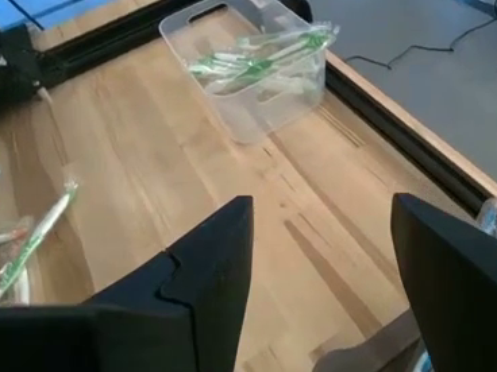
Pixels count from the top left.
To be level with the toothbrush at pixel [14, 267], the gripper must still advance 24.7 cm.
According to the wrist camera, the toothbrush at pixel [14, 267] sits relative to the claw's center line at 20.9 cm down.
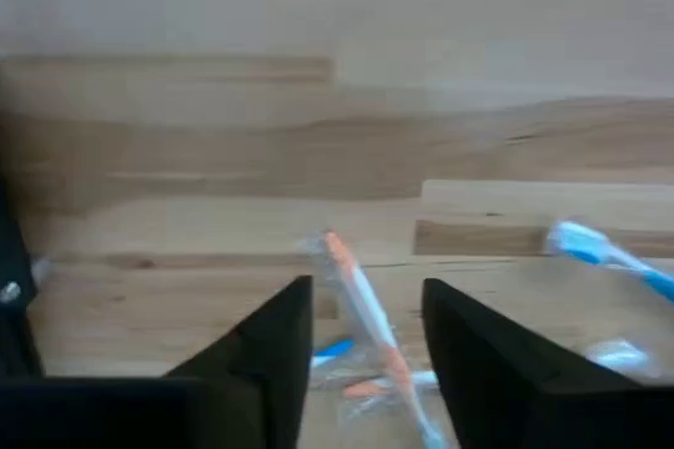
To be level with the toothbrush at pixel [577, 241], the gripper must still advance 10.8 cm.
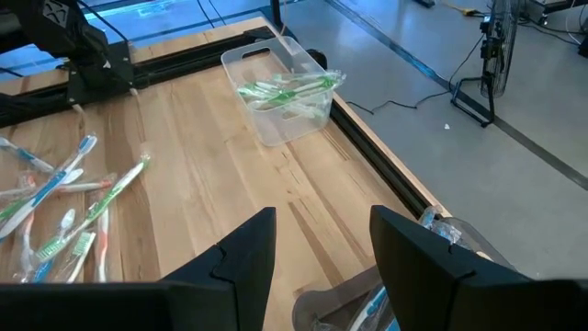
To be level with the green toothbrush at pixel [56, 245], the gripper must still advance 21.5 cm.
